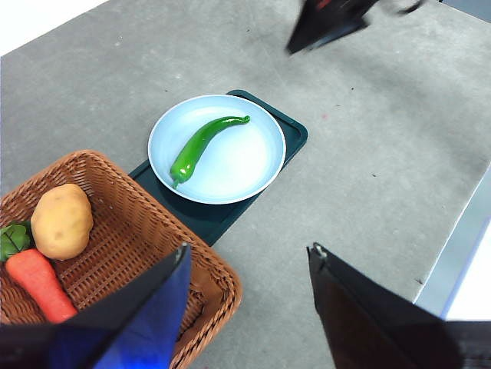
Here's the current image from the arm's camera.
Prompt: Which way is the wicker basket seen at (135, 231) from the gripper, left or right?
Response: Left

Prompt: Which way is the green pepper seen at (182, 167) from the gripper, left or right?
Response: Left

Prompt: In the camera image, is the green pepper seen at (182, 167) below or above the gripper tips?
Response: Above

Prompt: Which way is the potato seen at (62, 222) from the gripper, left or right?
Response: Left

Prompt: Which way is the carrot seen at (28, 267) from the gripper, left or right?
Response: Left

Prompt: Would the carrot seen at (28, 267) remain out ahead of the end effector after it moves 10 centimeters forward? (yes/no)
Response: Yes

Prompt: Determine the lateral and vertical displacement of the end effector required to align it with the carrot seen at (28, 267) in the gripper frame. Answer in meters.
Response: Left 0.246 meters and down 0.148 meters

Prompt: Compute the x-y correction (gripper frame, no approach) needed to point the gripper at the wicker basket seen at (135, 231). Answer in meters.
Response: Left 0.150 meters and down 0.141 meters

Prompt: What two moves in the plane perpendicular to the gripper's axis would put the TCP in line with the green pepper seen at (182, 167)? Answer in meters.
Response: Left 0.096 meters and down 0.076 meters

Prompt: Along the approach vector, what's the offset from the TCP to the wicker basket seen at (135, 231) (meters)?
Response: 0.294 meters

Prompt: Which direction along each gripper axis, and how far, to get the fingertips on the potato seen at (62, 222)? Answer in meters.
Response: Left 0.213 meters, down 0.106 meters and forward 0.249 meters

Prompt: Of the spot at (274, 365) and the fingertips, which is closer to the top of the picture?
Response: The fingertips

